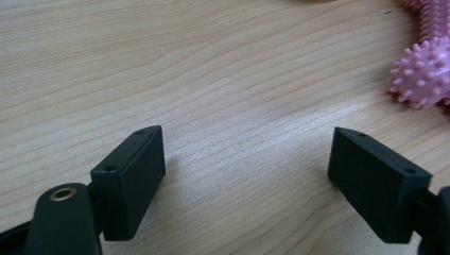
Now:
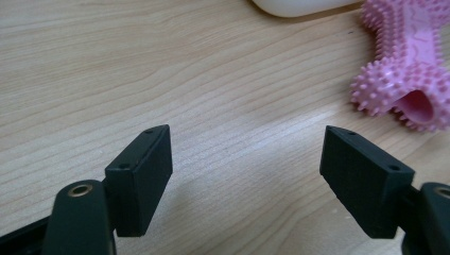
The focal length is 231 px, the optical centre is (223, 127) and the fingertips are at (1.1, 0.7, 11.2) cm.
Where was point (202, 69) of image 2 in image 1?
[215, 53]
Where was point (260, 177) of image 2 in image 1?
[280, 177]
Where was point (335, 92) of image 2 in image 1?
[370, 81]
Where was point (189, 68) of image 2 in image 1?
[201, 52]
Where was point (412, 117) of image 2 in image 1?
out of view
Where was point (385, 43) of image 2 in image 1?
[434, 21]
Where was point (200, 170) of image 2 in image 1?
[209, 166]
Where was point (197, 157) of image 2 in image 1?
[207, 152]
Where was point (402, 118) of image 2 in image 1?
out of view
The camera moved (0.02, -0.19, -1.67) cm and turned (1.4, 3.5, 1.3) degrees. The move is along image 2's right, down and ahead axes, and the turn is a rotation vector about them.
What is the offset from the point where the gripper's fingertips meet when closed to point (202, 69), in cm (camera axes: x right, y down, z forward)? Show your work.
Same point in image 1: (215, 53)
Lens distortion: small
With the camera's turn undone = (215, 53) rotated by (-1.4, -3.5, -1.3) degrees = (199, 59)
Parallax in y = 59 - 69 = -10 px
Pixels from centre = 59 - 127 = -68 px
Depth = (focal length * move down - pixels from centre * move ahead) / parallax = (231 * (-0.19) - (-68) * (-1.67)) / (-10) = (-43.89 - 113.56) / (-10) = -157.45 / (-10) = 15.7 cm
Right of the camera = (x - centre x) * depth / focal length = (202 - 223) * 15.7 / 231 = -1.4 cm
Down from the camera = (y - centre y) * depth / focal length = (69 - 127) * 15.7 / 231 = -3.9 cm
Offset = (right, down, depth) - fingertips = (-1.4, -3.9, 15.7) - (1.1, 0.7, 11.2) = (-2.5, -4.6, 4.5) cm
Is that point where the fingertips would close? no
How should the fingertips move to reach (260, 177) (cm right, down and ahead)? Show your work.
Same point in image 1: (280, 177)
Lens distortion: small
With the camera's turn undone = (280, 177) rotated by (-1.4, -3.5, -1.3) degrees = (267, 181)
Parallax in x = 267 - 260 = 7 px, too small to triangulate
Depth ~ 11.9 cm
Right of the camera = (x - centre x) * depth / focal length = (260 - 223) * 11.9 / 231 = 1.9 cm
Down from the camera = (y - centre y) * depth / focal length = (177 - 127) * 11.9 / 231 = 2.6 cm
Offset = (right, down, depth) - fingertips = (1.9, 2.6, 11.9) - (1.1, 0.7, 11.2) = (0.8, 1.9, 0.7) cm
Is that point where the fingertips would close? no
